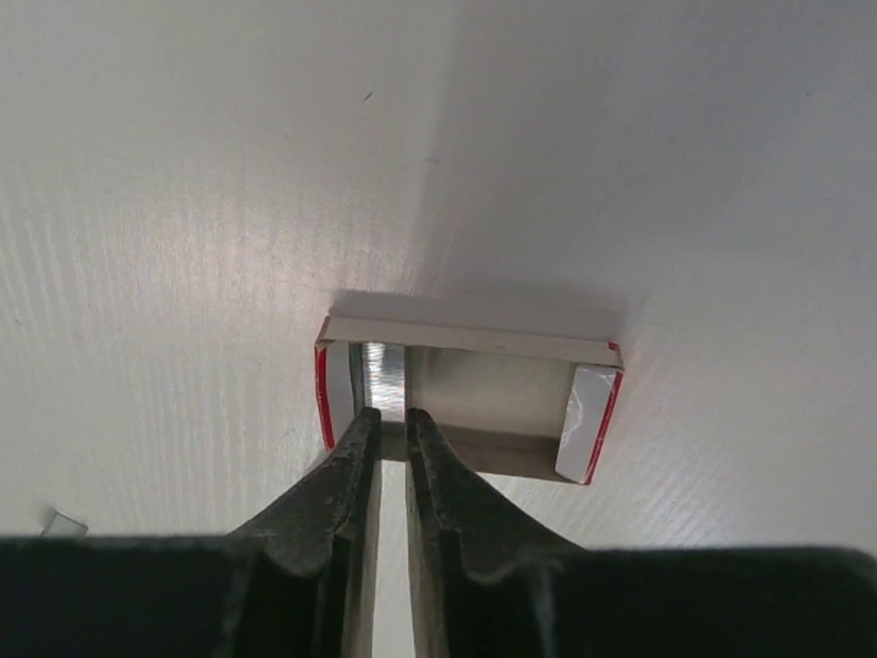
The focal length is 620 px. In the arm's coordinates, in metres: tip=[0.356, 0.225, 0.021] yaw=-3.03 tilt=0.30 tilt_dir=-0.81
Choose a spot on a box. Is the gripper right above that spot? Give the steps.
Box: at (514, 390)
Where the gripper would land: (398, 391)
Offset right in the picture ~ 0.029 m
Offset up in the picture ~ 0.004 m
Picture right, in the arm's axes = (cos(yaw), sin(yaw)) = (cos(-3.03), sin(-3.03)) = (-0.994, -0.111)
Picture up, in the arm's axes = (-sin(yaw), cos(yaw)) = (0.111, -0.994)
Move = offset right * picture right + offset up * picture up = 0.029 * (-0.994, -0.111) + 0.004 * (0.111, -0.994) = (-0.028, -0.007) m
Goal = tip + move = (0.356, 0.225) + (-0.028, -0.007) = (0.328, 0.218) m
Length of the move = sqrt((-0.028)**2 + (-0.007)**2) = 0.029 m
Lined up (within 0.02 m)? 0.029 >= 0.02, so no
